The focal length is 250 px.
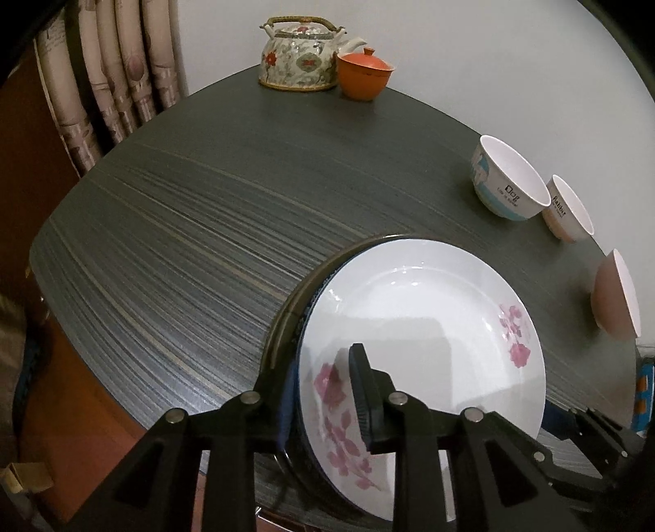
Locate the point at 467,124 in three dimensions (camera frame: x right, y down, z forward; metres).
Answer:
(0.272, -0.300, 0.352)

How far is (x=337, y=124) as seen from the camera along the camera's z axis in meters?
0.270

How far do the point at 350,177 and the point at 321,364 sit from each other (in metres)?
0.179

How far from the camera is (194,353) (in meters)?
0.137

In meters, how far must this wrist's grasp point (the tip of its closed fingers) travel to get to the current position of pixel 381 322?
0.037

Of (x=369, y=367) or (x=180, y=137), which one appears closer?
(x=369, y=367)

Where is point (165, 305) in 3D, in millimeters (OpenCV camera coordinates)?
(-108, 16, 147)

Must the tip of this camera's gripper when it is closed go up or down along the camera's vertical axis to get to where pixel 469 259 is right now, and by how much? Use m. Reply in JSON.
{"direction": "up", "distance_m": 0.050}

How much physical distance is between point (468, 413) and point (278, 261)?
0.483ft

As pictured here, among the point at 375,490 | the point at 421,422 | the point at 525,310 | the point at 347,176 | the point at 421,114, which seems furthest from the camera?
the point at 421,114

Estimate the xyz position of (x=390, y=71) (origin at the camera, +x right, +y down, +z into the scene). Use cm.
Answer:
(9.3, -29.9, 25.3)

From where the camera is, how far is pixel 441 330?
0.487ft

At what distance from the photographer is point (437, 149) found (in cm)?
28.6

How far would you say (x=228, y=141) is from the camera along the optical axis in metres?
0.229

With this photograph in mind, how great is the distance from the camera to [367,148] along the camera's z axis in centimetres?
25.3

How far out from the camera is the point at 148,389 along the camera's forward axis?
0.120 m

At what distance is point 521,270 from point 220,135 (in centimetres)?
37.1

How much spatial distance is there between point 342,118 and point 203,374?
0.324 meters

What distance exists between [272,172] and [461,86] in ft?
1.279

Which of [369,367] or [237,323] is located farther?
[237,323]

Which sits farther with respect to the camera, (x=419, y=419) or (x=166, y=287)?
(x=166, y=287)

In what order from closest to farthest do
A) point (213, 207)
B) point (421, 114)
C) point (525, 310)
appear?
point (525, 310)
point (213, 207)
point (421, 114)

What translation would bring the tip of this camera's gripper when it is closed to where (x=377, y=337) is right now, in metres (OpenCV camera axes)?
(0.030, -0.004, 0.008)

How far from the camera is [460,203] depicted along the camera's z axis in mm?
240

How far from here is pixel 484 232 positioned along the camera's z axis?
0.228m

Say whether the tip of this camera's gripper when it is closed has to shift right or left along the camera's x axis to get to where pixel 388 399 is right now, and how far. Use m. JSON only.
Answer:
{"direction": "right", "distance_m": 0.021}

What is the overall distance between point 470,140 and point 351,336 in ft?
1.355
